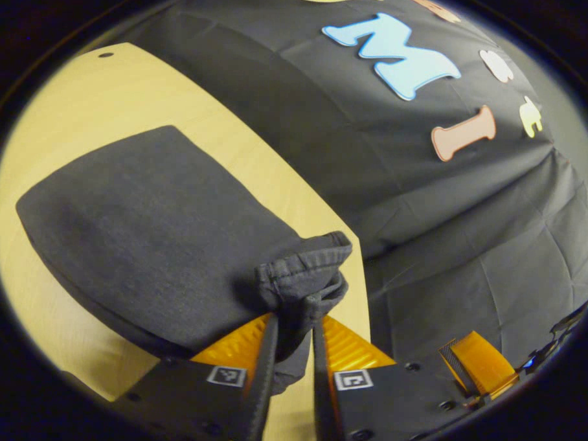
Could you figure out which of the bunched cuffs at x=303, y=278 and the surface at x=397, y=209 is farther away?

the surface at x=397, y=209

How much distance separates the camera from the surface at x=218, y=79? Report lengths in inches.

roughly 14.2 inches

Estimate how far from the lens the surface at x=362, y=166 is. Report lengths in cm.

roughly 64.8 centimeters

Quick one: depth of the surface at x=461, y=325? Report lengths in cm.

roughly 52.2 centimeters

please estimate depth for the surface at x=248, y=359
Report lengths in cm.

roughly 7.8 centimeters

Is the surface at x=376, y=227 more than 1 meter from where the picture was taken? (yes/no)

no

